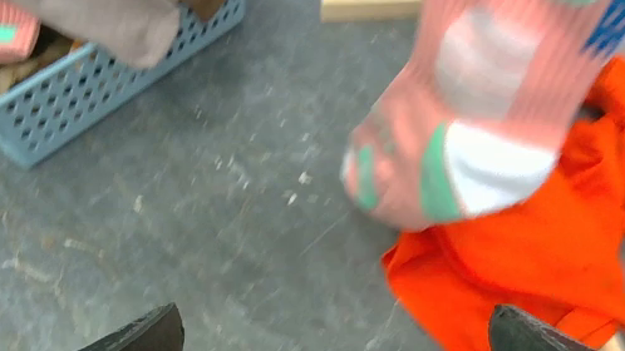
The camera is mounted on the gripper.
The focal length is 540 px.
Operator: If one sentence says the blue basket @ x=35, y=118 is not left of centre and another says the blue basket @ x=35, y=118 is not right of centre, which sentence is correct, the first or the second?
a. the second
b. the first
Robot: a
Operator: In an unaltered print of this photo, which half, right or left, should you tell a friend to check for the part of the blue basket @ x=35, y=118?
a. left
b. right
Robot: a
